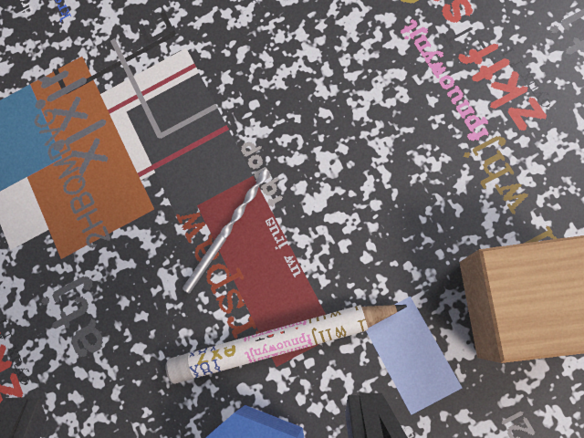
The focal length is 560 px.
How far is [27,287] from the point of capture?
22.2 centimetres

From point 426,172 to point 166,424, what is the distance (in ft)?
0.443

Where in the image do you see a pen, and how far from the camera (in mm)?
[276, 341], 199 mm

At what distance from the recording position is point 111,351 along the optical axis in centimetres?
21.4

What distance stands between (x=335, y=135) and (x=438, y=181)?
43mm

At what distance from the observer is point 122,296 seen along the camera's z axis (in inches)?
8.56

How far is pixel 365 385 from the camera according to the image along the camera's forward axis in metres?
0.201

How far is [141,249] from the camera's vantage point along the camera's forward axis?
0.220m

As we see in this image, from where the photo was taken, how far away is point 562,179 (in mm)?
208

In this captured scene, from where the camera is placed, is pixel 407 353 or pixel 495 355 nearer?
pixel 495 355

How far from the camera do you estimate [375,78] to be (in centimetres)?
22.4

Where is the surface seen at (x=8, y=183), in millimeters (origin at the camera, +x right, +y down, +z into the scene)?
(-118, -15, 232)

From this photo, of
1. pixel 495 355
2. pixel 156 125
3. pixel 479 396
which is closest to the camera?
pixel 495 355

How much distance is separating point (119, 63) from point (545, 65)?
0.563 feet

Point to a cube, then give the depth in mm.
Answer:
(538, 300), 168 mm

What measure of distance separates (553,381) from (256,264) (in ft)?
0.369

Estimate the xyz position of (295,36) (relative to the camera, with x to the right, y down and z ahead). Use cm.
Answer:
(0.1, -7.5, 23.1)

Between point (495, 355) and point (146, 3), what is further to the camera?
point (146, 3)

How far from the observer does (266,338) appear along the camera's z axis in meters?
0.200
